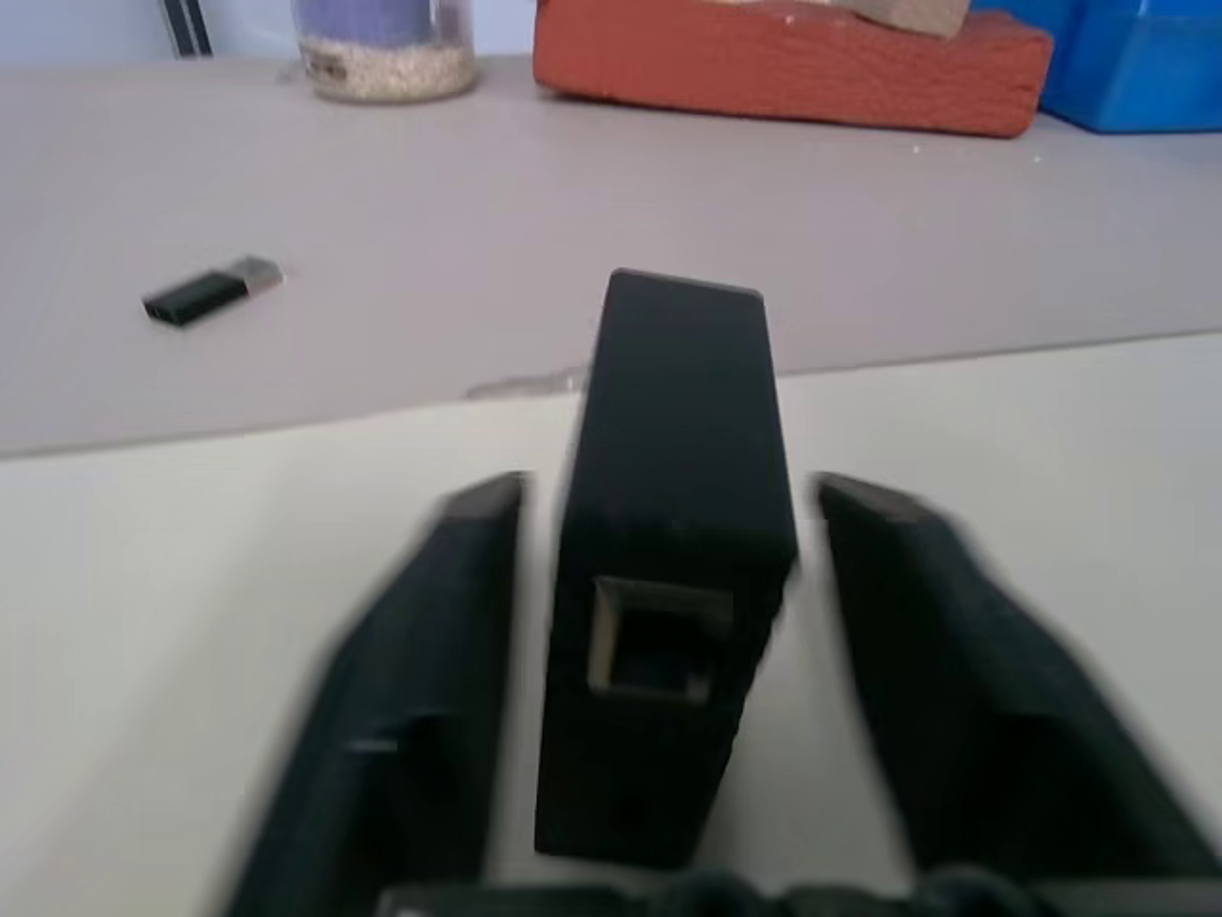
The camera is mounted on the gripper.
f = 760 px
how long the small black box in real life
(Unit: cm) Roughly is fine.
7 centimetres.

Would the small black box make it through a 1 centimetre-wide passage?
No.

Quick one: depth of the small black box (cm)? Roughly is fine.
6 centimetres.

